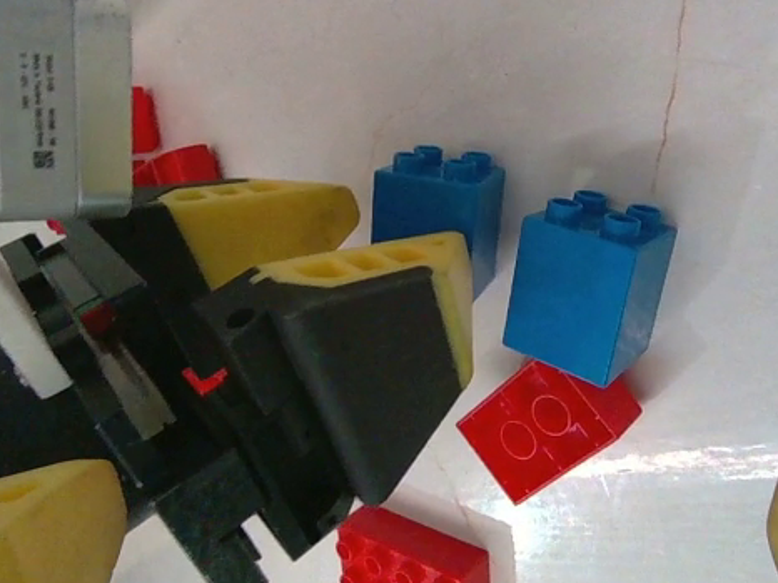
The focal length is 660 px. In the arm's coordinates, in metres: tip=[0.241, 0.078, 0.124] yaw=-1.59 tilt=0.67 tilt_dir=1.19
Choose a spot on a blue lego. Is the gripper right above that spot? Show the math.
Blue lego: at (591, 264)
Going straight down, the gripper lands at: (688, 302)
Gap right in the image ≈ -0.015 m
Gap up in the image ≈ 0.015 m
Image right, in the arm's axes = (cos(yaw), sin(yaw)) = (cos(-1.59), sin(-1.59)) = (-0.019, -1.000)
Image up, in the arm's axes = (-sin(yaw), cos(yaw)) = (1.000, -0.019)
Move = gap right * image right + gap up * image up = -0.015 * (-0.019, -1.000) + 0.015 * (1.000, -0.019) = (0.015, 0.015) m
New position = tip + move = (0.241, 0.078) + (0.015, 0.015) = (0.256, 0.093) m
Length of the move = sqrt(0.015^2 + 0.015^2) = 0.021 m
Lined up (within 0.02 m)? 0.021 >= 0.02, so no
